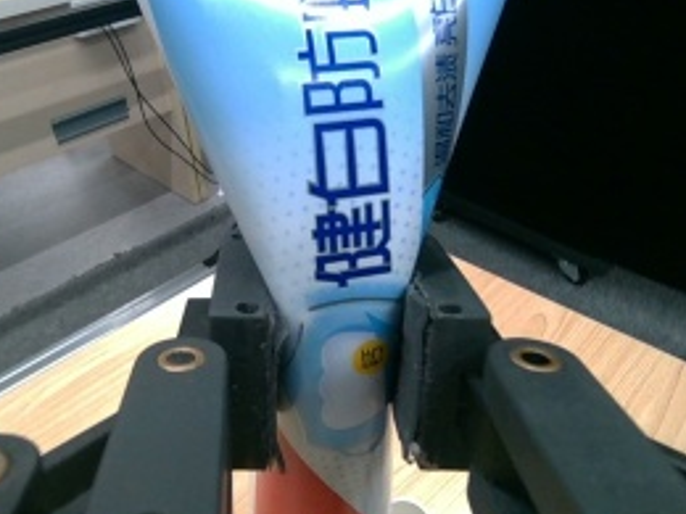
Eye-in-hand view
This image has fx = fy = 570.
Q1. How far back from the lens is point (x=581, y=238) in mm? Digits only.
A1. 1418

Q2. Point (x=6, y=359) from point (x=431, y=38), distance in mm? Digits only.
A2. 1489

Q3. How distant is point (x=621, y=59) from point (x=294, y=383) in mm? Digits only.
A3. 1246

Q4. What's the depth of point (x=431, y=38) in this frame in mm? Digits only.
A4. 76

